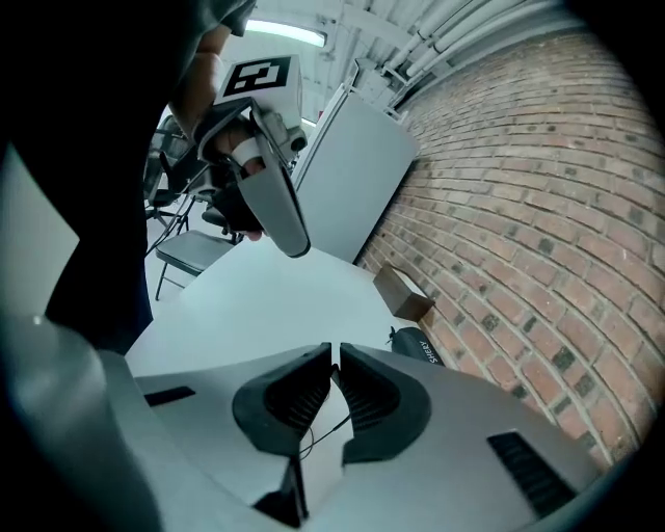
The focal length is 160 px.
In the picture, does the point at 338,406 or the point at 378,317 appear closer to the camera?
the point at 338,406

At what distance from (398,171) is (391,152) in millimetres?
118

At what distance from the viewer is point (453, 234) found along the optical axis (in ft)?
1.56

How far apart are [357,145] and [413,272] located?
68.9cm

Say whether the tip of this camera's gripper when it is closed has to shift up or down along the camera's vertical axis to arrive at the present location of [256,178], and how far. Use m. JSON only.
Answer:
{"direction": "up", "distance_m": 0.117}

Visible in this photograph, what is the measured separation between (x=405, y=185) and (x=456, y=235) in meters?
0.57

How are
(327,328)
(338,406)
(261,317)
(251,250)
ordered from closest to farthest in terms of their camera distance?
1. (338,406)
2. (261,317)
3. (327,328)
4. (251,250)

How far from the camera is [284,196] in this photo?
107 millimetres

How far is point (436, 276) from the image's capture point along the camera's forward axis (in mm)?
494

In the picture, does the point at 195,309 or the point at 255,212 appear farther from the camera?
the point at 195,309

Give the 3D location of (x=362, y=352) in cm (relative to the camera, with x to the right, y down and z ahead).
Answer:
(1.7, 5.7, 9.6)

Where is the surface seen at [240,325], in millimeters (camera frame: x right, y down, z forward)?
(-145, 89, 208)

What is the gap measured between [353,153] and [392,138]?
0.24 m

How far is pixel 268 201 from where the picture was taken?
105 millimetres

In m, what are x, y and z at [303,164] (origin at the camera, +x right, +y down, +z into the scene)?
(-0.165, -0.526, 0.709)

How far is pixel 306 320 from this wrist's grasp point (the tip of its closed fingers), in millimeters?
192

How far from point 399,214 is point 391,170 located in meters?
0.25

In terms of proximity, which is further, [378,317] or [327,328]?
[378,317]

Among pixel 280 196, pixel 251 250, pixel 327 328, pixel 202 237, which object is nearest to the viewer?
pixel 280 196

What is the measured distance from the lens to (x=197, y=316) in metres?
0.18

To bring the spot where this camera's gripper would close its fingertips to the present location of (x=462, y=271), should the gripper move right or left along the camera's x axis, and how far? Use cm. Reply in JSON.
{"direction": "right", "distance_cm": 39.9}

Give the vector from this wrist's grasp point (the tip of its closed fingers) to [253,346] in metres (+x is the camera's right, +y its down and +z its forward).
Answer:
(-0.110, 0.059, 0.086)

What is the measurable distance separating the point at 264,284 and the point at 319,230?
62.6 centimetres

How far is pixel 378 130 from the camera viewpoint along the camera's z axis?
2.148 feet

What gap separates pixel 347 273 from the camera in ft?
1.89

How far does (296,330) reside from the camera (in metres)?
0.25

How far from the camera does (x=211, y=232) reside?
4.541ft
